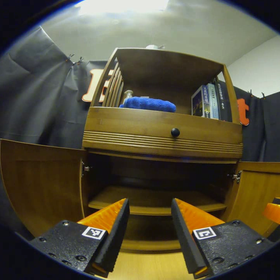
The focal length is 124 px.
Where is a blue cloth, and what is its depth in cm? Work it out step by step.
Location: (148, 104)
Edges: (124, 101), (175, 106)
Size in pixels = √((175 - 124)² + (106 - 101)²) = 51 px
Real size ≈ 17.1 cm
Distance from the camera = focal length × real size / size in pixels = 124 × 17.1 / 51 = 41.6 cm
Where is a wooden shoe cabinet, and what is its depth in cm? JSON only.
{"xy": [162, 136], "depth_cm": 35.2}
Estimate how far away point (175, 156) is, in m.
0.350
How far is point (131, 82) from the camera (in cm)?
72.6
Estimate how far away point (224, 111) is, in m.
0.473
